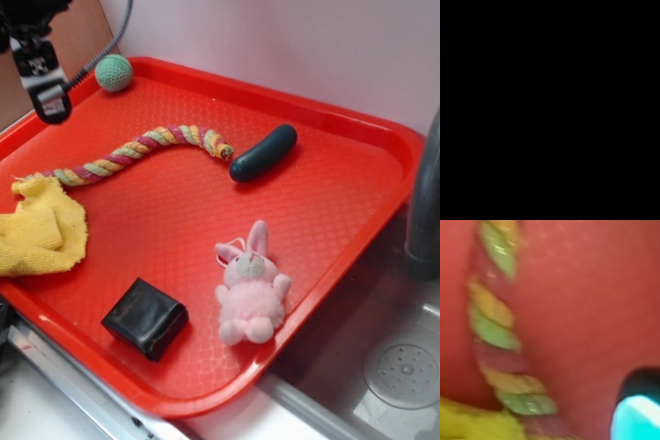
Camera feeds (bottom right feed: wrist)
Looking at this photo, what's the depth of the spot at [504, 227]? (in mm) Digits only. 138
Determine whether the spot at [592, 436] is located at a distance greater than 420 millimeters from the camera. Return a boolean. false
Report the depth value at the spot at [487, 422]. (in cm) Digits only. 15.7
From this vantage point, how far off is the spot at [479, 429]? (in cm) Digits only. 15.8
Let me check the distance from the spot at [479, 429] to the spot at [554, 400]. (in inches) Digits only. 1.4
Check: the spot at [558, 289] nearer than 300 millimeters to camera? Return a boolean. true
